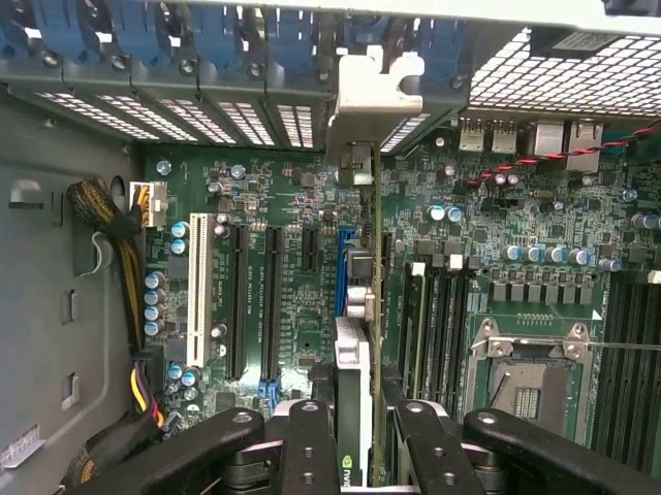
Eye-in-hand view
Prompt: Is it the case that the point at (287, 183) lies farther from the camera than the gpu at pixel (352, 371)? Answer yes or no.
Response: yes

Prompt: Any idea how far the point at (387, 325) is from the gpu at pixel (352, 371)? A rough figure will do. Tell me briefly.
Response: It comes to 113 mm.

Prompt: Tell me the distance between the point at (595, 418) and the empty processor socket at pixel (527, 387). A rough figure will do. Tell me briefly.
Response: Straight line: 50 mm.

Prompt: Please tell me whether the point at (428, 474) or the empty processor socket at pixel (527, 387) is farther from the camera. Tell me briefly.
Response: My answer is the empty processor socket at pixel (527, 387).

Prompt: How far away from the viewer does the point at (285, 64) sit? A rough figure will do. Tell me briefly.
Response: About 114 mm.

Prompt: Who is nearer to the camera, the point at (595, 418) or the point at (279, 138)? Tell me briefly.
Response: The point at (279, 138), it seems.

